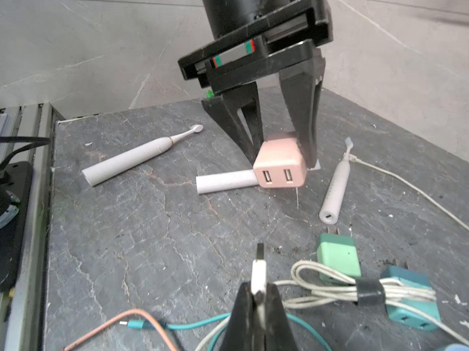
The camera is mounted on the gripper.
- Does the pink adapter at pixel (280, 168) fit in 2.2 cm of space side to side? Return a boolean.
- False
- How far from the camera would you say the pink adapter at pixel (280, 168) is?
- 15.8 cm.
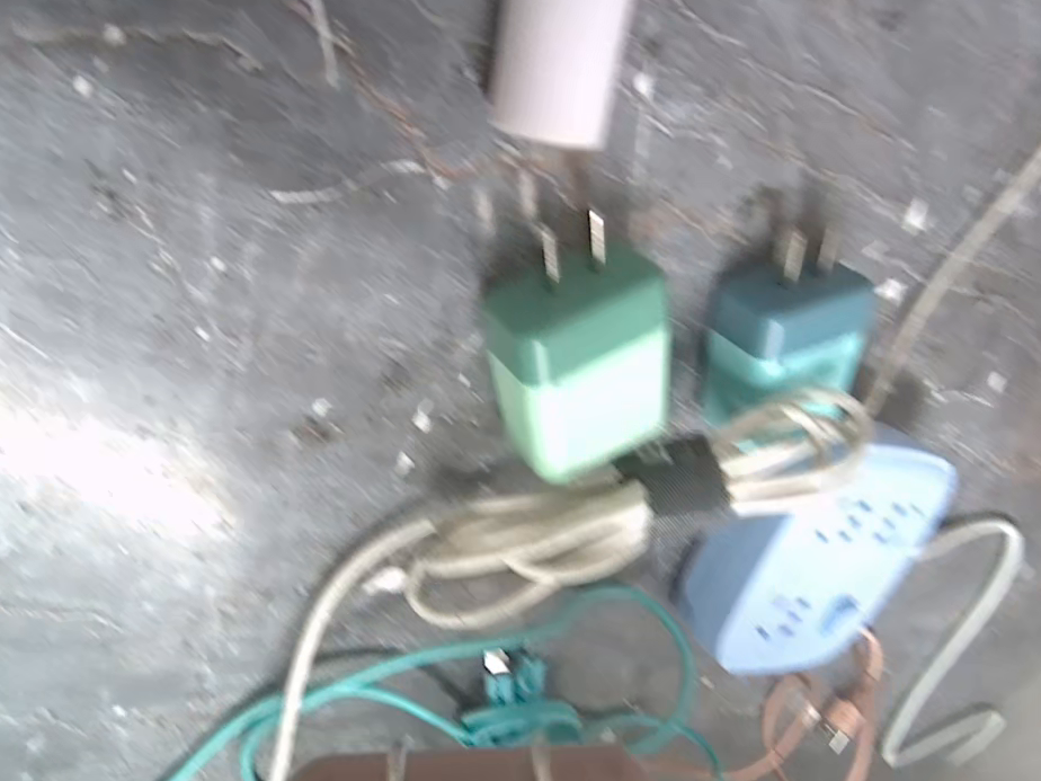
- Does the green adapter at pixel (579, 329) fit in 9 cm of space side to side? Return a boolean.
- True
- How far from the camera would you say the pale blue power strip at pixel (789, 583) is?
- 27.3 cm.
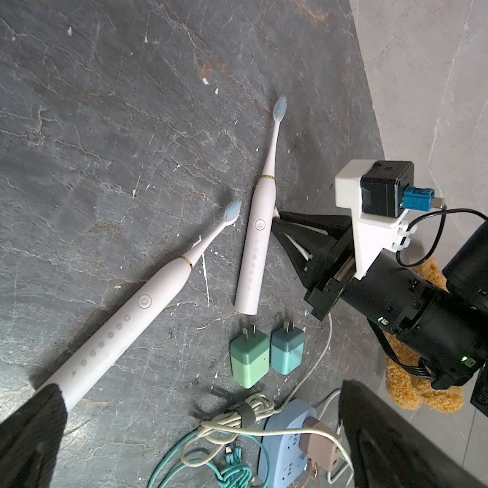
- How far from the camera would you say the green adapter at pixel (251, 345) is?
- 30.5 cm.
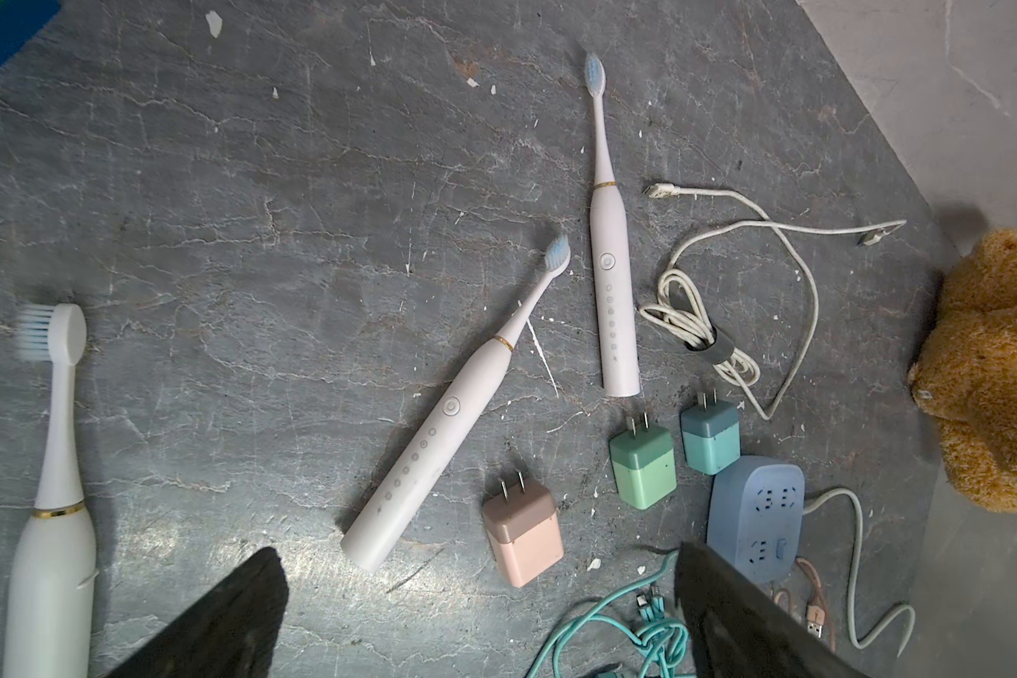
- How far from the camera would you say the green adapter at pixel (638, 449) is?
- 28.4 cm.
